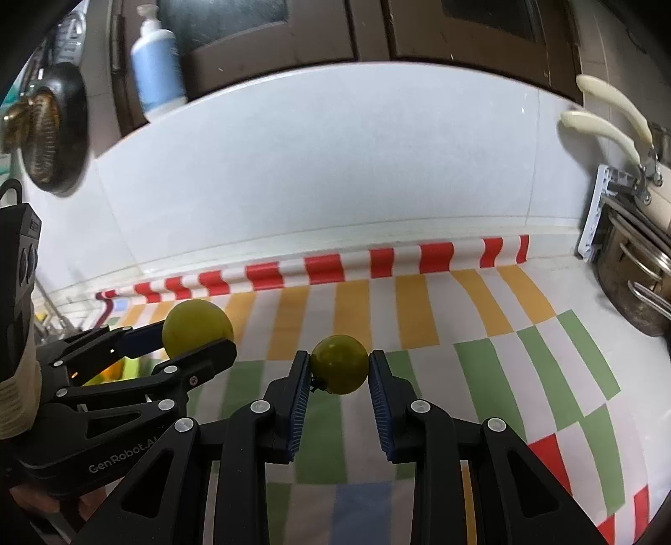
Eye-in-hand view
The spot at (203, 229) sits 29.3 centimetres from the camera.
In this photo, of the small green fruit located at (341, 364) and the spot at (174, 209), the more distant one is the spot at (174, 209).
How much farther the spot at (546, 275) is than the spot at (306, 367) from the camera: 16.0 centimetres.
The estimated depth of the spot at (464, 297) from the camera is 26.8 centimetres.
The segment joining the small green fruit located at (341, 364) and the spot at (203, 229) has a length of 27.5 centimetres.
